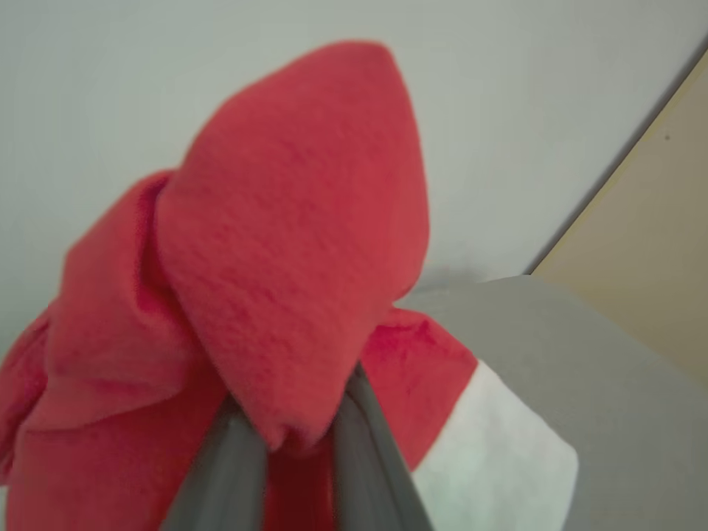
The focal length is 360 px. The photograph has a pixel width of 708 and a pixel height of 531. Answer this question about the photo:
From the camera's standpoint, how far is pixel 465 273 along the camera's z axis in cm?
73.9

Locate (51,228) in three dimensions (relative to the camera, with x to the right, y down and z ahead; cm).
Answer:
(-24.2, -3.1, 26.0)

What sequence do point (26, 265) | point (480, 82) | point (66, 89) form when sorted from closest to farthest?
point (66, 89), point (26, 265), point (480, 82)

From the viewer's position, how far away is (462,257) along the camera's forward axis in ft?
2.264

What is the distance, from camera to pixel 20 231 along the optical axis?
247mm

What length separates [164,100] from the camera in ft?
0.861

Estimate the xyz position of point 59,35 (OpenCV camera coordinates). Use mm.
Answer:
(-182, -144, 204)

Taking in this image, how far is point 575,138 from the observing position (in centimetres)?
65.2

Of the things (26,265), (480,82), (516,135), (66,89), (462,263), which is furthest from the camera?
(462,263)

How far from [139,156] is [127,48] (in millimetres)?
75

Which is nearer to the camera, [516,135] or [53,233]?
[53,233]

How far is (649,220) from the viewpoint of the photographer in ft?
2.686

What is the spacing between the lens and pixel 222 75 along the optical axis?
27.8cm

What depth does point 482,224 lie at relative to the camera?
65.5 centimetres

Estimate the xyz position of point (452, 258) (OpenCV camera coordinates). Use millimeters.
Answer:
(171, -12, 670)

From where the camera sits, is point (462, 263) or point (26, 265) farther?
point (462, 263)

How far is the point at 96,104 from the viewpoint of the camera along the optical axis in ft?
0.775

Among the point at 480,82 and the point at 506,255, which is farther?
the point at 506,255

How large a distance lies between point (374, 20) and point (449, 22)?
90mm

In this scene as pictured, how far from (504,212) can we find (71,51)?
63.7 centimetres

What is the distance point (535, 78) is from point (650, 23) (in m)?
0.242

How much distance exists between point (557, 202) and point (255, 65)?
68.7 centimetres

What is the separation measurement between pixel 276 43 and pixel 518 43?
299 millimetres
